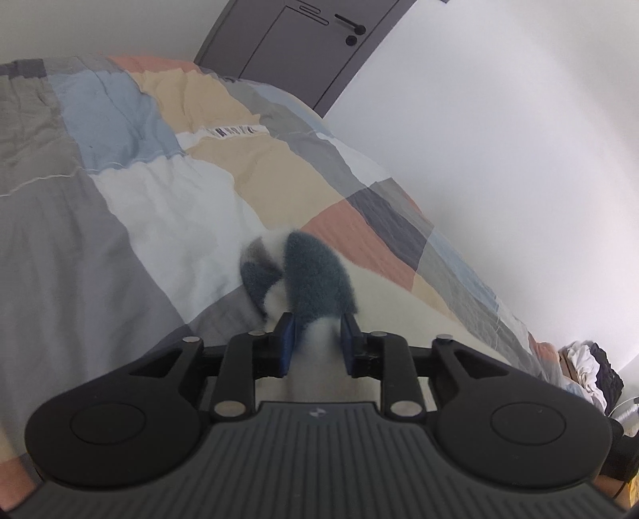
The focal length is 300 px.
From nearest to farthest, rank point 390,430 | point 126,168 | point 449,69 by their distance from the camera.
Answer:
point 390,430
point 126,168
point 449,69

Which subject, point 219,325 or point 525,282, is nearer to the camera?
point 219,325

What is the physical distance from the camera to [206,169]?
32.7 cm

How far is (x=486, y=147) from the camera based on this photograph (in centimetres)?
98.5

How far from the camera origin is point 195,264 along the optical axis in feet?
0.757

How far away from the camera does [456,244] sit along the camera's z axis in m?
1.160

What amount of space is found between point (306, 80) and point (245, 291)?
1251 mm

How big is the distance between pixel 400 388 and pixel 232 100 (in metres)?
0.599

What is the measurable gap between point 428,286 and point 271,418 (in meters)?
0.476

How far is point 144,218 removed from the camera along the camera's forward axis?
226 mm

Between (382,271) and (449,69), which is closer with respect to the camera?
(382,271)

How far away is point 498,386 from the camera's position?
2.40 inches

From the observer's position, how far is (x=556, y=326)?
103.3 centimetres

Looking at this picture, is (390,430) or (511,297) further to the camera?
(511,297)

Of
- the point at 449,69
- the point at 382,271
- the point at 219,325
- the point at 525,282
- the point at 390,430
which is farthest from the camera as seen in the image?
the point at 525,282

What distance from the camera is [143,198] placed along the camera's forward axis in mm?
240

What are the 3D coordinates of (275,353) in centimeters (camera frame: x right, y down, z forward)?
(-1.6, 3.6, 10.1)

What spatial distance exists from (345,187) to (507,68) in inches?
36.66

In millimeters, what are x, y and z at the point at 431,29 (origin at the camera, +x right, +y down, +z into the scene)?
(452, -902, 903)

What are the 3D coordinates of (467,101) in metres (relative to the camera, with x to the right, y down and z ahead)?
(0.573, -0.583, 0.956)

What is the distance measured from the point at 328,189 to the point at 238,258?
29.0 centimetres

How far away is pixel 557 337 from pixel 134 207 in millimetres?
1584

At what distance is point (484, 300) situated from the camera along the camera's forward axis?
635 mm
